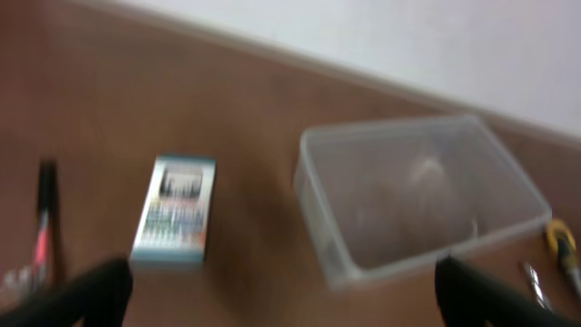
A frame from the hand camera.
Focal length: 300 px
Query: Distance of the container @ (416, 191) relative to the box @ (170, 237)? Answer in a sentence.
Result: It's about 0.376 meters.
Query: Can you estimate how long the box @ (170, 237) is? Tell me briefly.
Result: About 0.138 meters, I think.
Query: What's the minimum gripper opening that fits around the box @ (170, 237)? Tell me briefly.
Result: Approximately 0.075 meters.
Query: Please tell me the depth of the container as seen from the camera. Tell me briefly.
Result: Close to 0.485 meters.
